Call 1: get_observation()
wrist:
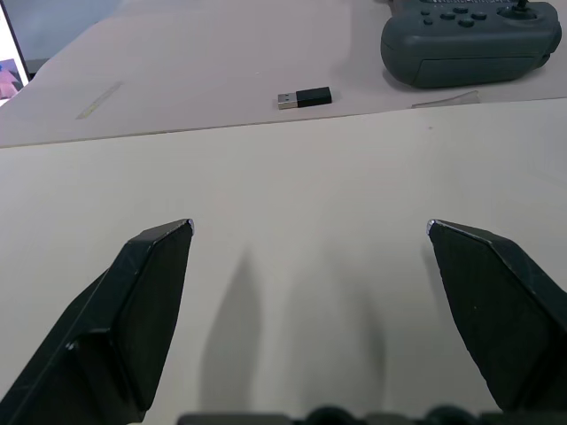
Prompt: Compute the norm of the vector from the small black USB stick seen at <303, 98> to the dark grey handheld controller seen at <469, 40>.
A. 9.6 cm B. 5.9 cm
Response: A

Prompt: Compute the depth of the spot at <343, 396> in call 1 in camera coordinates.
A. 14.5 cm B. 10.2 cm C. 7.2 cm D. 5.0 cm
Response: B

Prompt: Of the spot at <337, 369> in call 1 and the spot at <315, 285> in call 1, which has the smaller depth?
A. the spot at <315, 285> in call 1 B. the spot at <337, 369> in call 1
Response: B

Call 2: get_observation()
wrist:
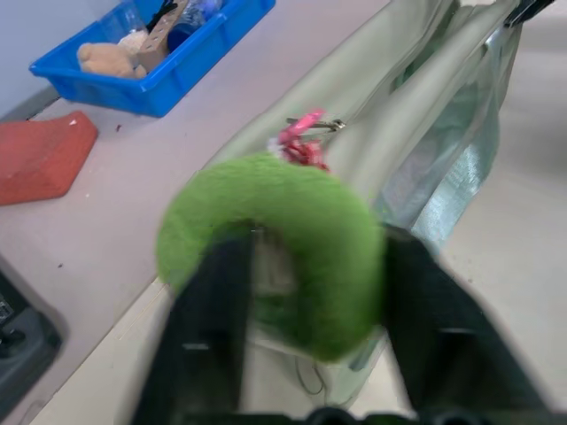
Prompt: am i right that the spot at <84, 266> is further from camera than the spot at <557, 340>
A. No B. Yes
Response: B

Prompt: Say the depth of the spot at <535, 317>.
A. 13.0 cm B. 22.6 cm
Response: B

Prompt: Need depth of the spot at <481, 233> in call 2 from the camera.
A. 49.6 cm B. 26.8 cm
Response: B

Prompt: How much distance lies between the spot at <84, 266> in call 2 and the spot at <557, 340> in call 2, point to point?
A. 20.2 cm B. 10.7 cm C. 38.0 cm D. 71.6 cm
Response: C

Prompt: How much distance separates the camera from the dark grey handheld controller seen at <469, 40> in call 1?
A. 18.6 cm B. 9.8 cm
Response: A

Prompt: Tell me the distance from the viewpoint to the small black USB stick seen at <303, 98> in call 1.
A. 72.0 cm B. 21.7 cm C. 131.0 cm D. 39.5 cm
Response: B

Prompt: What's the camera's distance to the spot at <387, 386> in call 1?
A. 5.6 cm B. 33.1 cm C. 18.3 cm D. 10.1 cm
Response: D

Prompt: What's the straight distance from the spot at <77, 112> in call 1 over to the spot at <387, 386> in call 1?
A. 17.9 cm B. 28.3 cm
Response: B

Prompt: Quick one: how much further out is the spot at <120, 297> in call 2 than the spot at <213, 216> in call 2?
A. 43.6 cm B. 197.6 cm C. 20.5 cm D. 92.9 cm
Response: C

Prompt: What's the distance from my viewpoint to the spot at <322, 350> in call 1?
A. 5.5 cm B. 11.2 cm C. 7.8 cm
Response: B

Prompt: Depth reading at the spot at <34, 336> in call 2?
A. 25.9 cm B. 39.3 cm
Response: A

